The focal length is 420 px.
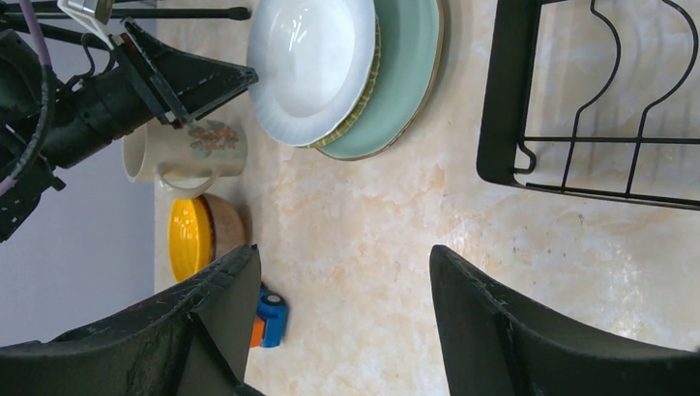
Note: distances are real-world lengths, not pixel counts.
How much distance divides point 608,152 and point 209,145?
1.464 feet

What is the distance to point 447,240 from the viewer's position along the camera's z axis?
13.87 inches

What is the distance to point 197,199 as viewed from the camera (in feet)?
1.746

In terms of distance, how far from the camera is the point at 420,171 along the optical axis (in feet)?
1.221

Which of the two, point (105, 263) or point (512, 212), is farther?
point (105, 263)

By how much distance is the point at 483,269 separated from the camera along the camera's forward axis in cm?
32.8

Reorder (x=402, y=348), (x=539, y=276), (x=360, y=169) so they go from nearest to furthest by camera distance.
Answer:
(x=539, y=276)
(x=402, y=348)
(x=360, y=169)

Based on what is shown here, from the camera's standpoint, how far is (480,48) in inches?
13.03

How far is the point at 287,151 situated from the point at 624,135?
359 mm

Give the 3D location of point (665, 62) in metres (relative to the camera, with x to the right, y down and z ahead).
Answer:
(0.188, -0.081, 0.243)

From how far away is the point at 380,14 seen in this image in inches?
14.92

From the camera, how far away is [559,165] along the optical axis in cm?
28.6

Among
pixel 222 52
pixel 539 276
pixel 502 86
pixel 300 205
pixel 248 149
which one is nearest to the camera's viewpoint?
pixel 502 86

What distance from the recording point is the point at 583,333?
73mm

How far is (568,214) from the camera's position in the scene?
0.928 feet

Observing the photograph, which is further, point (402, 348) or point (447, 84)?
point (402, 348)

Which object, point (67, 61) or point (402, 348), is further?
point (67, 61)

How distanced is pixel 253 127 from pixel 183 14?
0.590 ft

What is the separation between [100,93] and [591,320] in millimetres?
425

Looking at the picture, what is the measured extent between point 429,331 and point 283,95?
278 mm

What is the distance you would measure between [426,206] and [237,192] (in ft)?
1.086

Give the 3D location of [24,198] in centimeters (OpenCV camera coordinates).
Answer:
(-28.0, 0.0, 35.7)

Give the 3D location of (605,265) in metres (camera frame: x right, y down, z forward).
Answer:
(0.165, 0.043, 0.267)
